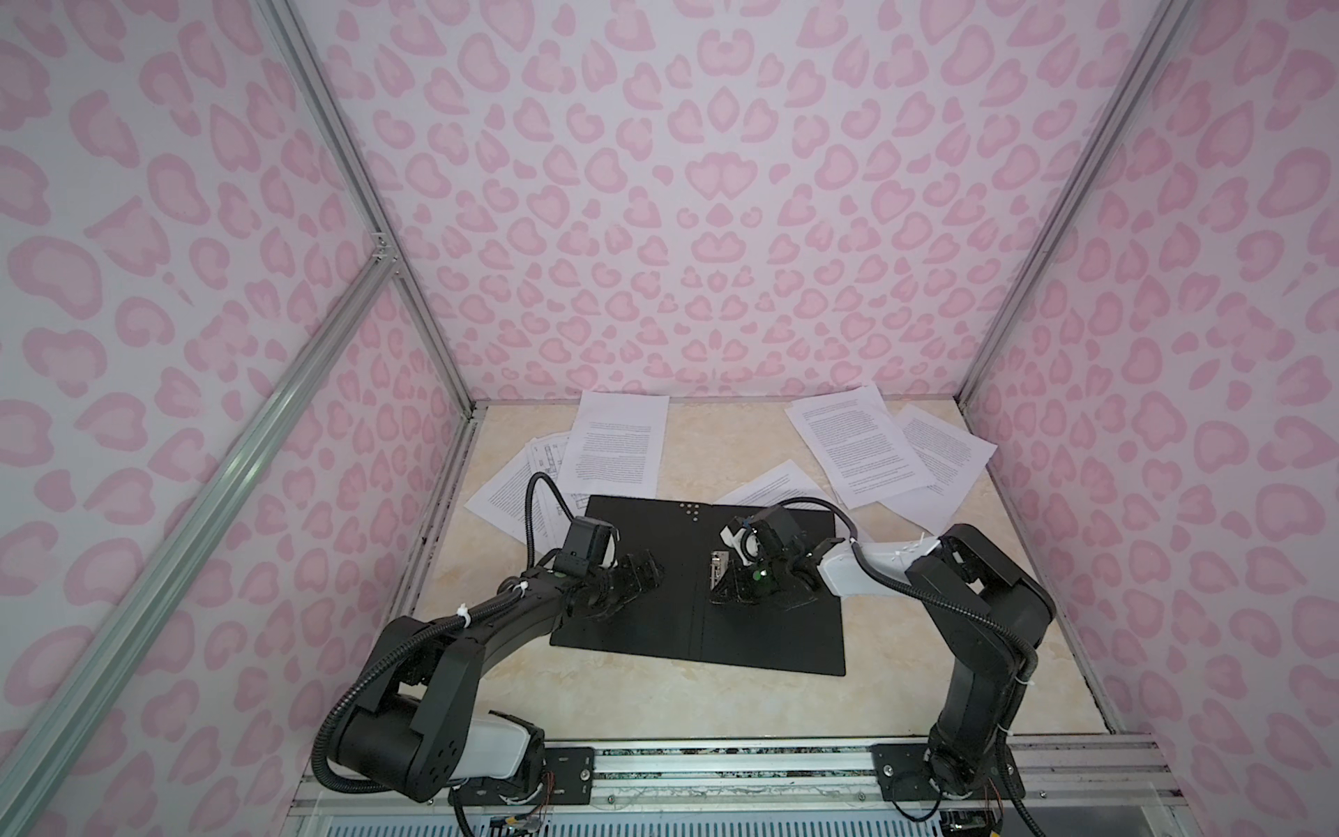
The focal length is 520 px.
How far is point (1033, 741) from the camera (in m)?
0.78
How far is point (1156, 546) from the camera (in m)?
0.78
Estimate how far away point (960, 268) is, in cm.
101.5
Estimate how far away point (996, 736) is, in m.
0.60
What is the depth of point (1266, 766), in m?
0.62
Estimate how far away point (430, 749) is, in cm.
42.2
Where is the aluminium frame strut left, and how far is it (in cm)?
(370, 273), 89.1 cm
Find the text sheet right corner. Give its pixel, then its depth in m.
(957, 458), 1.118 m
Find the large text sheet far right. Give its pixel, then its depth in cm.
(858, 441), 115.3 cm
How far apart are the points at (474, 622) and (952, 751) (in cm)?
58.9
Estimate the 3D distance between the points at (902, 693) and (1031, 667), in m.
0.37
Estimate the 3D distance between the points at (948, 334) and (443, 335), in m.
1.09
